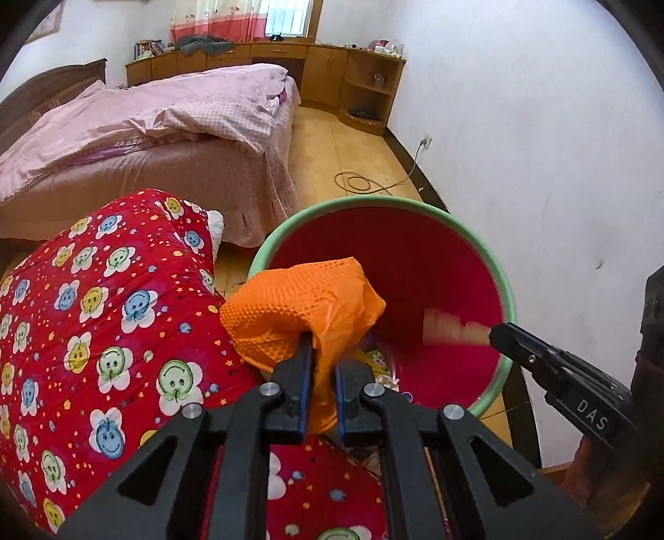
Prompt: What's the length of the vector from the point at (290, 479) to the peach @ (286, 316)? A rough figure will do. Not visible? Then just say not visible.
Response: not visible

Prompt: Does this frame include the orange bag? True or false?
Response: True.

